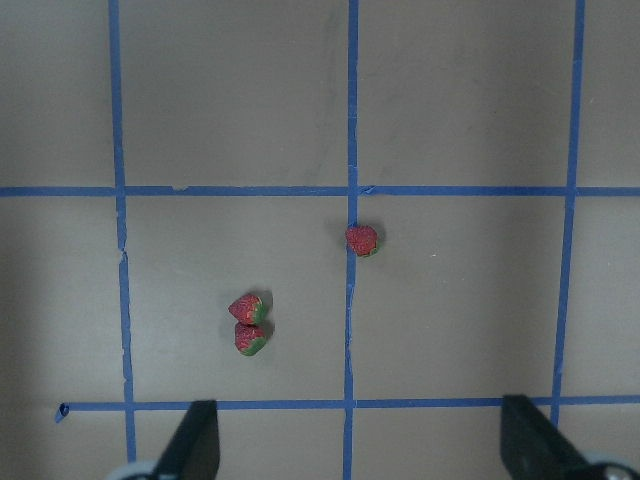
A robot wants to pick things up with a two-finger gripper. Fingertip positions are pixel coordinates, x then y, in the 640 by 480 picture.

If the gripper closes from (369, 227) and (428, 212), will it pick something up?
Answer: No

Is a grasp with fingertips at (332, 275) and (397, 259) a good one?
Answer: No

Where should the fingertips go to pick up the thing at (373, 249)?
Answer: [[345, 256], [378, 221]]

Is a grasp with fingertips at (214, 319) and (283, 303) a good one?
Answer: Yes

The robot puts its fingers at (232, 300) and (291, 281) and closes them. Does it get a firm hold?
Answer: No

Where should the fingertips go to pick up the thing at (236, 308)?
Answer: [[225, 329], [279, 315]]

